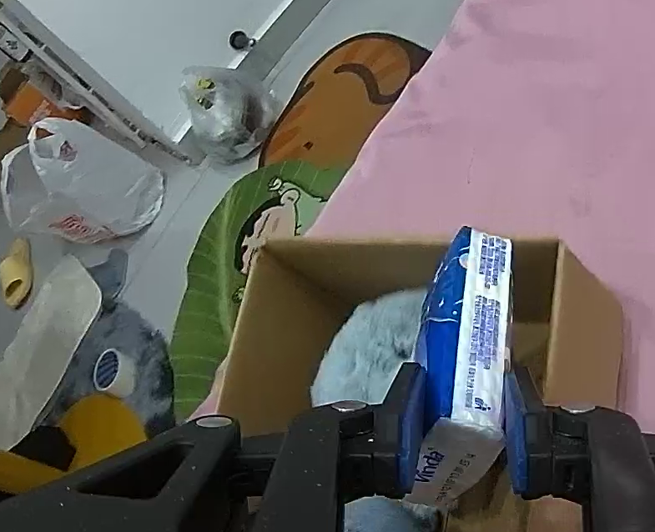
Say which is nearer to the lens: the spot at pixel (389, 220) or the spot at pixel (627, 117).
spot at pixel (627, 117)
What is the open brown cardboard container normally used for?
It is normally used for storing or shipping things.
How far does the tissue pack at (470, 330) sit from the spot at pixel (616, 368) in millimetres?
141
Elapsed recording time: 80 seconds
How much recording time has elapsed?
The elapsed recording time is 80 seconds.
Is the spot at pixel (94, 344) more than 630 mm from where the picture was taken? (Y/N)
Y
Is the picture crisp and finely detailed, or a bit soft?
The picture looks a bit soft, with fine details slightly smeared.
Is the spot at pixel (503, 2) nearer to the point the photo was taken from than the tissue pack at (470, 330)? (Y/N)
N
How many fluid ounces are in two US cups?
16 US fluid ounces
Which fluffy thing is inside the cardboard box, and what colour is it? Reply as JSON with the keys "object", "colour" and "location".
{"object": "fluffy plush-like item", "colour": "pale blue-grey", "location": "inside the cardboard box"}
